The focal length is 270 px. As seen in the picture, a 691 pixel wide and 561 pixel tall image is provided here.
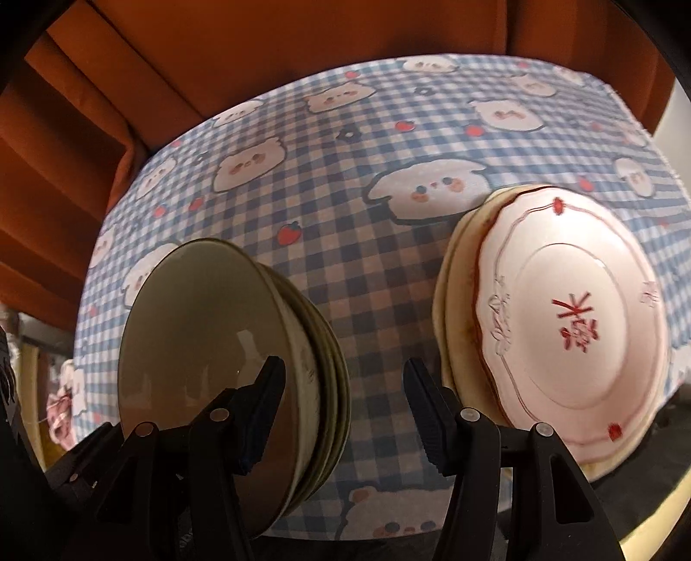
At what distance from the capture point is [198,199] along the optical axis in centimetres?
27.8

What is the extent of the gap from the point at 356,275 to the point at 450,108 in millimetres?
252

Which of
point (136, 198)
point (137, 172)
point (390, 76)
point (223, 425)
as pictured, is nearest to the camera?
point (223, 425)

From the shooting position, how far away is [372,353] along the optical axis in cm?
17.5

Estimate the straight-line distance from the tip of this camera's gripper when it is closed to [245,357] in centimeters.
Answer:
5.7

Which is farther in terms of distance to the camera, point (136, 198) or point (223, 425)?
point (136, 198)

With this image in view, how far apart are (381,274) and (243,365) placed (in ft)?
0.373

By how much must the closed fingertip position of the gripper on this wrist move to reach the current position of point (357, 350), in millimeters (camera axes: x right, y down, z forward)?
(8, 0, 48)

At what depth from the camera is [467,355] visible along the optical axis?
0.120 metres

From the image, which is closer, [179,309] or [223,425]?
[223,425]

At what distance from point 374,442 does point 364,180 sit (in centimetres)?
21.4

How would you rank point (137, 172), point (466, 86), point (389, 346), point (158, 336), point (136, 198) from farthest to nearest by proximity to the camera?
point (137, 172) > point (136, 198) > point (466, 86) > point (389, 346) > point (158, 336)

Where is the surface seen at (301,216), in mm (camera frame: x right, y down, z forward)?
(-37, -70, 227)

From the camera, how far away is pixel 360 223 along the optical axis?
0.211m

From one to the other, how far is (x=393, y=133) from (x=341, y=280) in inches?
7.05

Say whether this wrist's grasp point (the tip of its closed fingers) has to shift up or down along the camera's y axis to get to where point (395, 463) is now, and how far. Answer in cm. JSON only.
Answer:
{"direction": "down", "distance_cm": 7.2}

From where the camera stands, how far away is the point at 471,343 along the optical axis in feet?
0.396

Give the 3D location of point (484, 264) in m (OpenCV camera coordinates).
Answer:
(0.073, -0.016, 0.124)

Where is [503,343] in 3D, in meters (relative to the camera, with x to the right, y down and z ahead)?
(0.079, 0.023, 0.113)

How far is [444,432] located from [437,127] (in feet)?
0.956

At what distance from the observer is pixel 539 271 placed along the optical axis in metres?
0.135

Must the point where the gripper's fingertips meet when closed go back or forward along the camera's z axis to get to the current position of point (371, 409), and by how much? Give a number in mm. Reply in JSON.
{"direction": "forward", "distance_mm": 33}

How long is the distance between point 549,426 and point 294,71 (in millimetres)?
525

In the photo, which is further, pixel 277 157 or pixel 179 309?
pixel 277 157

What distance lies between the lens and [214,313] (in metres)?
0.131

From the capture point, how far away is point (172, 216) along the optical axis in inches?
11.07

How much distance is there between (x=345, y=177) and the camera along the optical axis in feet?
0.765
